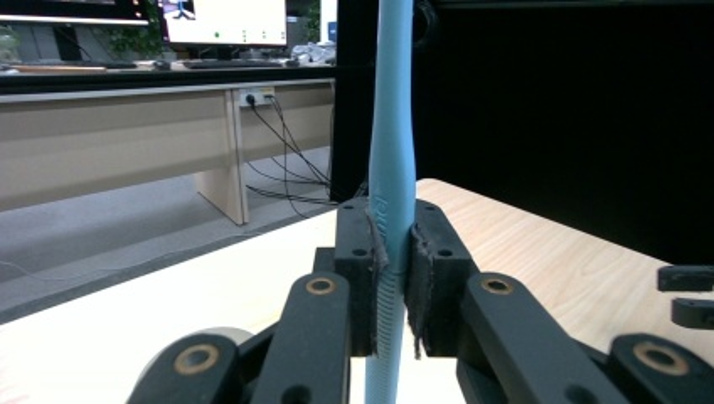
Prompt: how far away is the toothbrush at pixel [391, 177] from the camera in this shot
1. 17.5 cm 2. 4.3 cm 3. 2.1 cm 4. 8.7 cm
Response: 4

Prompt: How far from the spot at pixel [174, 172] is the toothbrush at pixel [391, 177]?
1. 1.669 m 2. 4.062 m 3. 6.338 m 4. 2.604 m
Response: 1

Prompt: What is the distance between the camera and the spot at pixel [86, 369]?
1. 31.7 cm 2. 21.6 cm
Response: 1

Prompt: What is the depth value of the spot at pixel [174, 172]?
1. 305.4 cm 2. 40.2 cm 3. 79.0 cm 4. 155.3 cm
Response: 4

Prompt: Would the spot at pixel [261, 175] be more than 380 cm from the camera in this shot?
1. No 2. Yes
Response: 1

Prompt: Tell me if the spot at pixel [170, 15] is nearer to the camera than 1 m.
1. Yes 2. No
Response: 2

